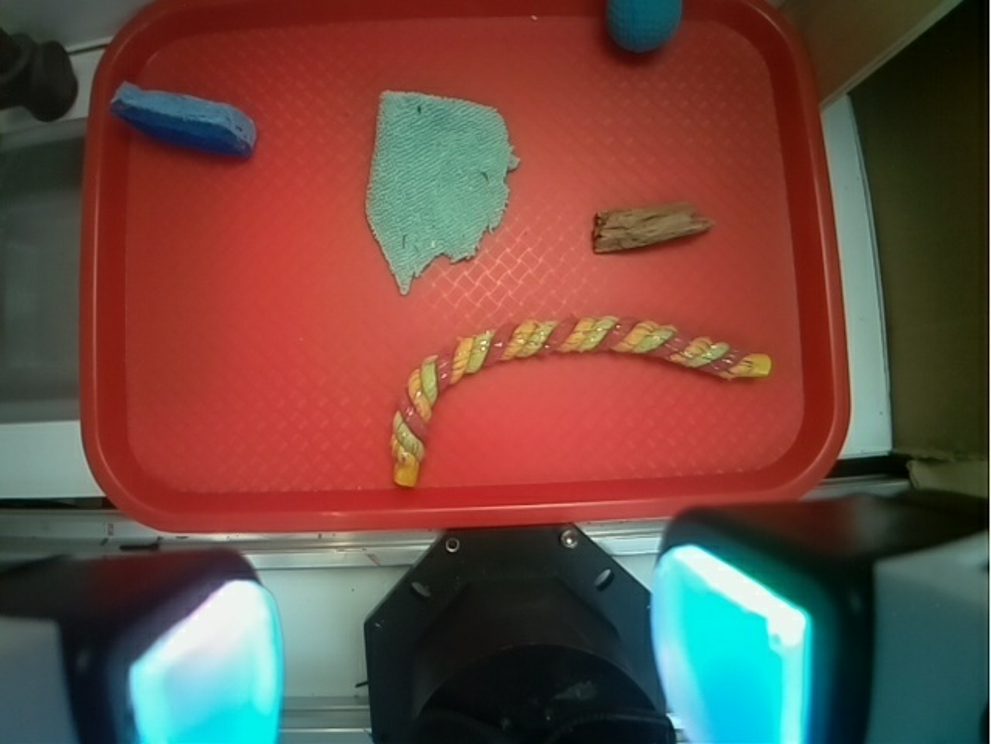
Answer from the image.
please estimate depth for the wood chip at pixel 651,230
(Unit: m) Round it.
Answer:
That's 0.27 m.
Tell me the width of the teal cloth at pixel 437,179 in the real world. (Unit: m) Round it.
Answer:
The teal cloth at pixel 437,179: about 0.07 m.
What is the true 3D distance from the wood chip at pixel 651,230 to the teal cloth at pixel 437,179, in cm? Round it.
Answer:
About 12 cm, straight-line.
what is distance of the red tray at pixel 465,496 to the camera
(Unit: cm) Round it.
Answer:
I'd say 26 cm.
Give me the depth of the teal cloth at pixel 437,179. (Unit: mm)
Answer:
Estimated at 269 mm.
